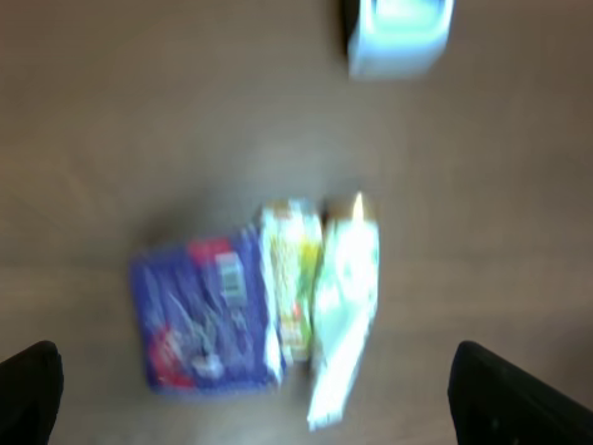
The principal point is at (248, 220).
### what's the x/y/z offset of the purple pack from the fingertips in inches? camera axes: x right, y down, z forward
-1.3, 1.4, 8.9

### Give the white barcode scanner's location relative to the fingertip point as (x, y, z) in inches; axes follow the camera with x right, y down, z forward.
5.4, -8.4, 10.8

